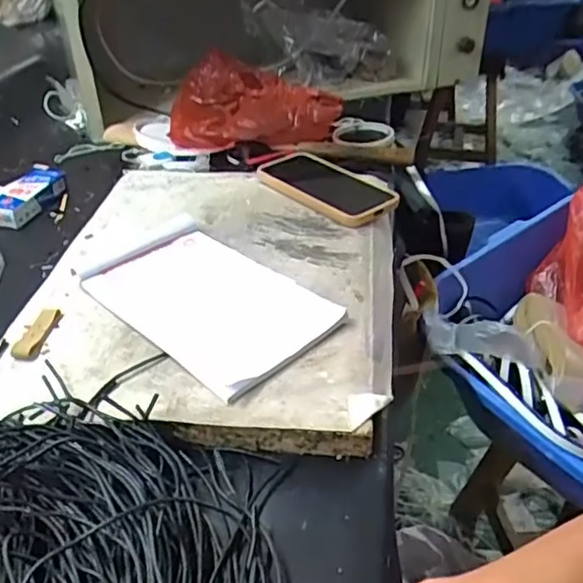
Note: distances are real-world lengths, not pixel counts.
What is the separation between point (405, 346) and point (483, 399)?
10.3 cm

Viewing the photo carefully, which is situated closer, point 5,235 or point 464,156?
point 5,235

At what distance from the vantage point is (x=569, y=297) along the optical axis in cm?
77.3

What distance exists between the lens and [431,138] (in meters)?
2.17

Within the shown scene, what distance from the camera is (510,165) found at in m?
2.01

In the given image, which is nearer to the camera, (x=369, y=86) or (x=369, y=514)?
(x=369, y=514)

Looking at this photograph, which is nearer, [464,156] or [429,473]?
[429,473]

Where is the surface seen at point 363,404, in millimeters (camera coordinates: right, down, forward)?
(50, 79, 428)

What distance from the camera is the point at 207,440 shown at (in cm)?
42.7

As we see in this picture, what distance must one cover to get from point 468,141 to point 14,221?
169.0 cm

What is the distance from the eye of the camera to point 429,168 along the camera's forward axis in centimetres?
208.9

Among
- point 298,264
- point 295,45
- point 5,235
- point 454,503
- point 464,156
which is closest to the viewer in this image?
point 298,264

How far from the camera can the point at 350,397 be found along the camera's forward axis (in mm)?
432

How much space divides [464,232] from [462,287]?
130mm

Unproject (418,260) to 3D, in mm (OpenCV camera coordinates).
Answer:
(148, -36, 717)

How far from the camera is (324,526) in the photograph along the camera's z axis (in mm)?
373

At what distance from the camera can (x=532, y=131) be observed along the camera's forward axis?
97.91 inches

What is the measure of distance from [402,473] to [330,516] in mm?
896

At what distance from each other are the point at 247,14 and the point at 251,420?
82.9 cm

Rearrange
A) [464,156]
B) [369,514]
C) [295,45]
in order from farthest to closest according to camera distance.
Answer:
[464,156] > [295,45] > [369,514]

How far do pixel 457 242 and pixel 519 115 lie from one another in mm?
1974

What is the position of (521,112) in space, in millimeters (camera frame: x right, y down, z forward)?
(960, -746, 2565)

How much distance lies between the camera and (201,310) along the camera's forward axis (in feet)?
1.96
